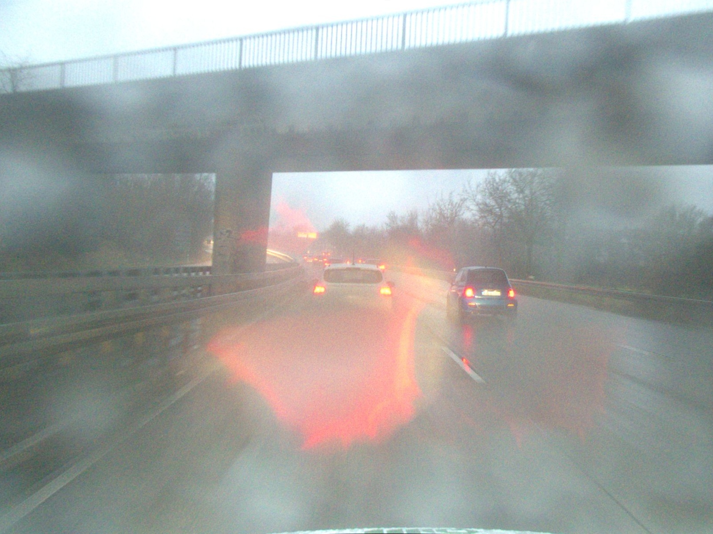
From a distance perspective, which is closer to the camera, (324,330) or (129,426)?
(129,426)

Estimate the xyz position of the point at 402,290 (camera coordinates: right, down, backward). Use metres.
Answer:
(0.88, 0.42, -13.69)

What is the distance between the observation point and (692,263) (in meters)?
26.1

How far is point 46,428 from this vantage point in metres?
6.25

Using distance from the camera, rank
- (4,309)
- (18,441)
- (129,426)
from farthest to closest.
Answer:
1. (4,309)
2. (129,426)
3. (18,441)

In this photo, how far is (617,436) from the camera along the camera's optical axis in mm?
6602

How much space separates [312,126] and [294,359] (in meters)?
8.42

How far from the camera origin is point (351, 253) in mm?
13636

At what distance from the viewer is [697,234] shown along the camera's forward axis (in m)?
26.7

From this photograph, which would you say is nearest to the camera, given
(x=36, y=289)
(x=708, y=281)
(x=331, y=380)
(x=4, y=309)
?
(x=36, y=289)

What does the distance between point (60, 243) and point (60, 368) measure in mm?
42992

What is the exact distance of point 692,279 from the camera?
26.3 m

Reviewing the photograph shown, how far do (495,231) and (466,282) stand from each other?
152 centimetres

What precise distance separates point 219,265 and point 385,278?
10.8 meters

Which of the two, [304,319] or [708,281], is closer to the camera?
[304,319]

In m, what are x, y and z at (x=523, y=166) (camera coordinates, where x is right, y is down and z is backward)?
(5.63, -3.24, -24.09)

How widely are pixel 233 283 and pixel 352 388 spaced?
10809mm

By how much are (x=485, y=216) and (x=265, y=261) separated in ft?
38.8

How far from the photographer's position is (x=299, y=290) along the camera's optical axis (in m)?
13.7

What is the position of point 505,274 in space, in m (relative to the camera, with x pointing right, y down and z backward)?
(3.99, 0.20, -19.09)

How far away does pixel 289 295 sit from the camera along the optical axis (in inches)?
540

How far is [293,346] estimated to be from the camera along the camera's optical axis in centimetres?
1349

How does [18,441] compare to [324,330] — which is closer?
[18,441]
